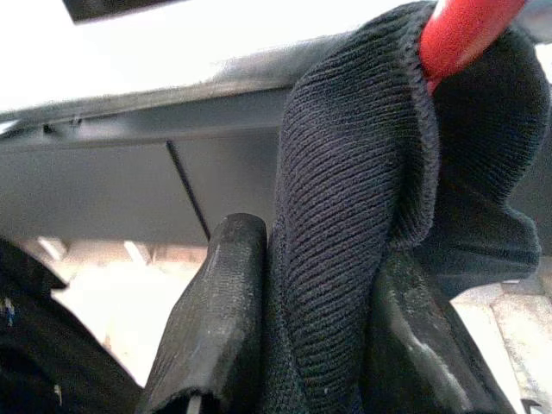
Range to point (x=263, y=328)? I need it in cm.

6.4

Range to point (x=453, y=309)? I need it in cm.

6.0

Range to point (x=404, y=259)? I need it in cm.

6.7

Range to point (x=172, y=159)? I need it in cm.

72.8

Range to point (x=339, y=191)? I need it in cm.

6.3

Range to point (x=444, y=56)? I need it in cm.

5.5

